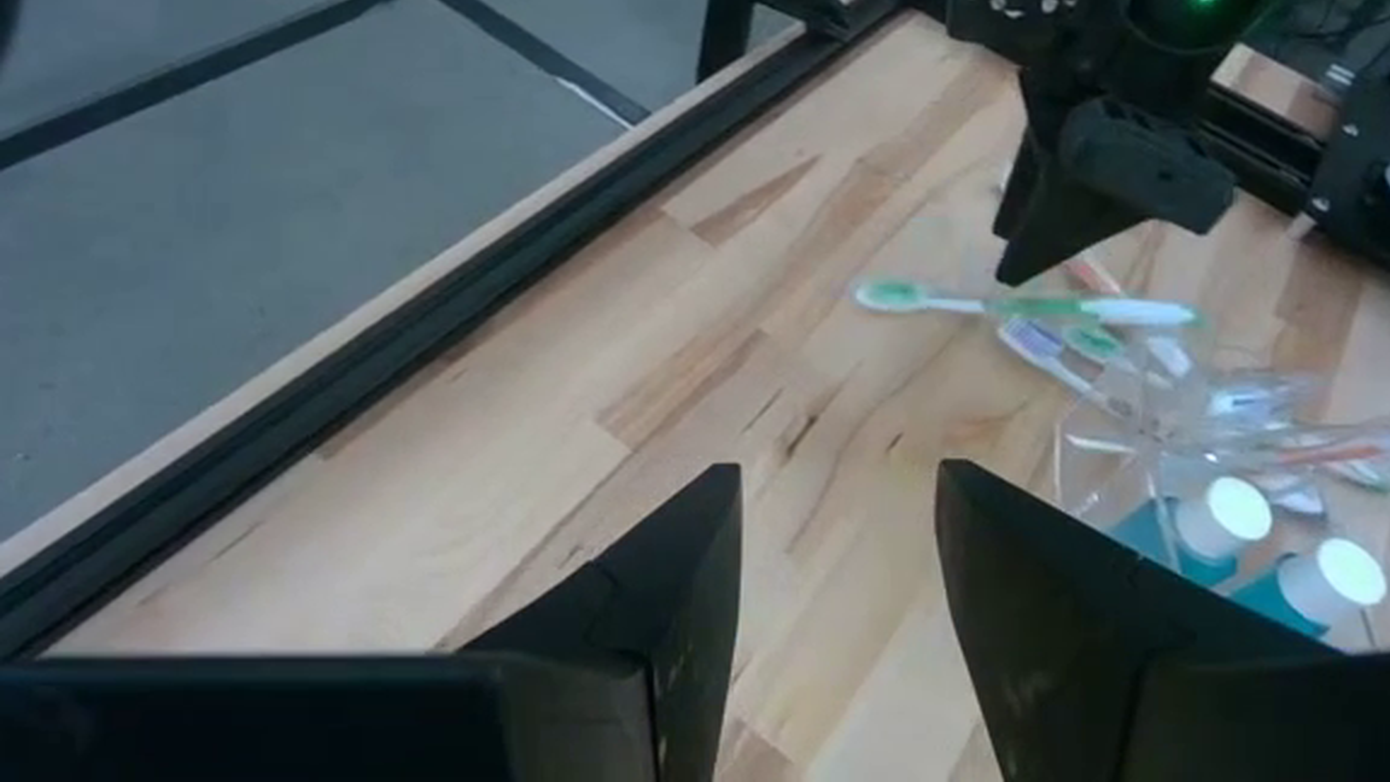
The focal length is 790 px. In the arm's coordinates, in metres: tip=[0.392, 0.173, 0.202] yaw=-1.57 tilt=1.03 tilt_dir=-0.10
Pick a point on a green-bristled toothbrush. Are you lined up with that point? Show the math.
Green-bristled toothbrush: at (894, 298)
Spot straight below the gripper: (714, 778)
Gap right in the picture ≈ 0.082 m
Gap up in the picture ≈ 0.228 m
Picture right, in the arm's axes = (cos(yaw), sin(yaw)) = (cos(-1.57), sin(-1.57)) = (0.001, -1.000)
Picture up, in the arm's axes = (-sin(yaw), cos(yaw)) = (1.000, 0.001)
Move = gap right * picture right + gap up * picture up = 0.082 * (0.001, -1.000) + 0.228 * (1.000, 0.001) = (0.228, -0.082) m
Target = tip + move = (0.392, 0.173) + (0.228, -0.082) = (0.620, 0.091) m
Distance to move = sqrt(0.228^2 + (-0.082)^2) = 0.242 m
Lined up (within 0.02 m)? 0.242 >= 0.02, so no
